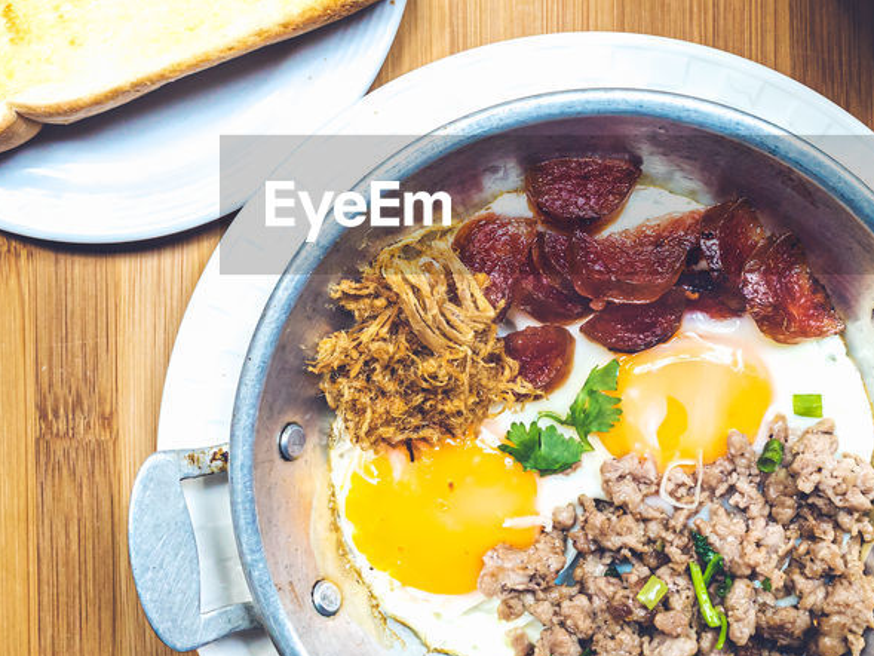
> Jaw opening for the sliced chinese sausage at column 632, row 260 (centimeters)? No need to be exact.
2
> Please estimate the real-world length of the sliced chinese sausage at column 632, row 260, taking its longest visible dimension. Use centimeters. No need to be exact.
3
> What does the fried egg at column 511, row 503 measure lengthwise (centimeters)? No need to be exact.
13
